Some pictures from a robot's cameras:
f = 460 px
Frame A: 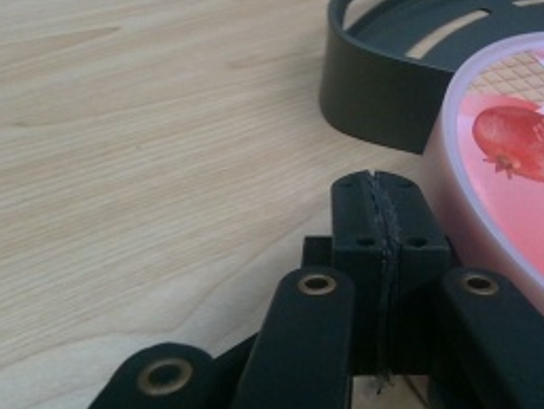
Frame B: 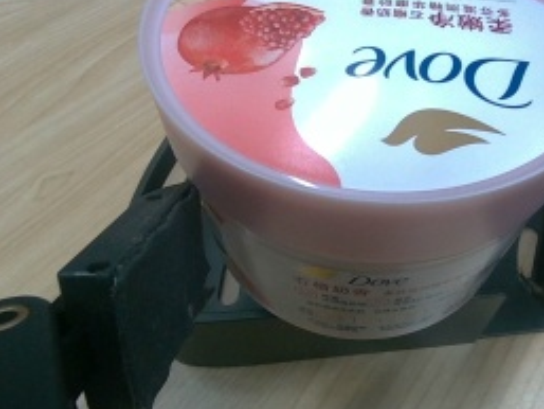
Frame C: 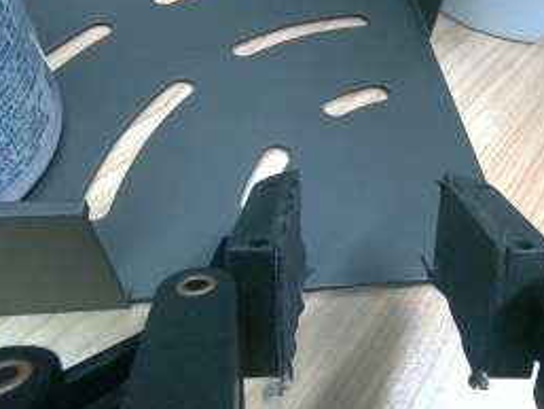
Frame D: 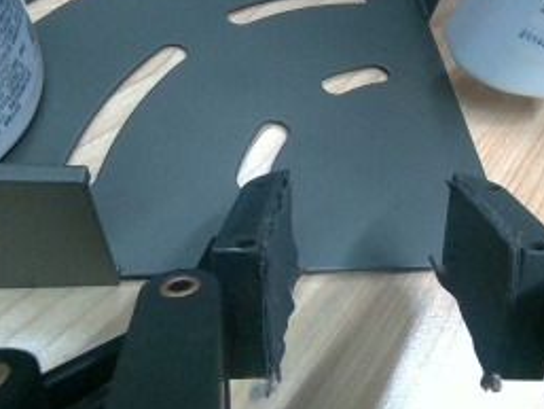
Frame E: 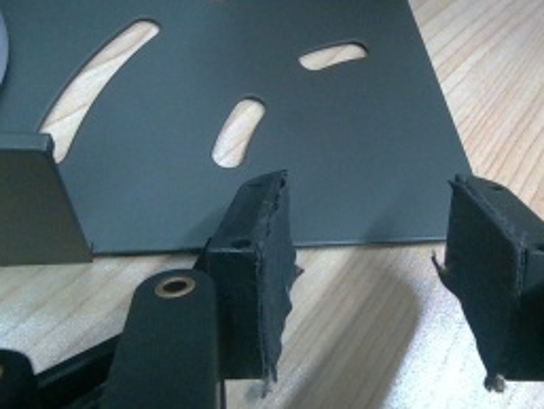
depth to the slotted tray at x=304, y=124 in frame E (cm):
13
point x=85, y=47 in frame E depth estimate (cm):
13
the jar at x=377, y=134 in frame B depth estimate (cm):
7
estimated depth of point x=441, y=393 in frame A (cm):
7
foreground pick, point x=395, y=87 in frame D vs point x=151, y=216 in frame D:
point x=151, y=216 in frame D
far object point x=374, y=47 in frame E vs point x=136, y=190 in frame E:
point x=374, y=47 in frame E
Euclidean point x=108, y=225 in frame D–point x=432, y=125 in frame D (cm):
10
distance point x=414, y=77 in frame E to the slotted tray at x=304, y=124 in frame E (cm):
5
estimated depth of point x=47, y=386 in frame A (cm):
13
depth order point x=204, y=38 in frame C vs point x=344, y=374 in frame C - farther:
point x=204, y=38 in frame C
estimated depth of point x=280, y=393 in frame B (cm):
16
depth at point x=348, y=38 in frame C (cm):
17
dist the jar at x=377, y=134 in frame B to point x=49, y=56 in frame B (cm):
30
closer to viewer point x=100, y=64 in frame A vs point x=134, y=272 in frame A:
point x=134, y=272 in frame A
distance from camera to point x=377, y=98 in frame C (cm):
16
